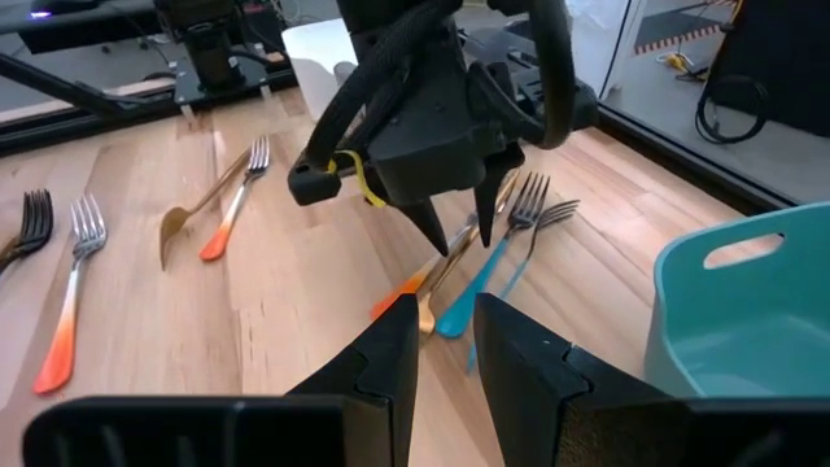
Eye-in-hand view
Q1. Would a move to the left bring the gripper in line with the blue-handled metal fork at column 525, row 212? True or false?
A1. False.

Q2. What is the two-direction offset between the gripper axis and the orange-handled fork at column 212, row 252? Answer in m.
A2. The in-plane displacement from the gripper axis to the orange-handled fork at column 212, row 252 amounts to 0.177 m left and 0.079 m down.

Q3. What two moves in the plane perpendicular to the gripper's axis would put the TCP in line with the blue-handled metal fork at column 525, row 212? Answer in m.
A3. The gripper should go 0.084 m right and 0.048 m down.

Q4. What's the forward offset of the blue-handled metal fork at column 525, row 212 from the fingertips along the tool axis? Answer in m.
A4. I'd say 0.239 m.

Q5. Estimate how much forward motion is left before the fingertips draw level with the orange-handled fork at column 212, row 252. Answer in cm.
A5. 22.5 cm forward.

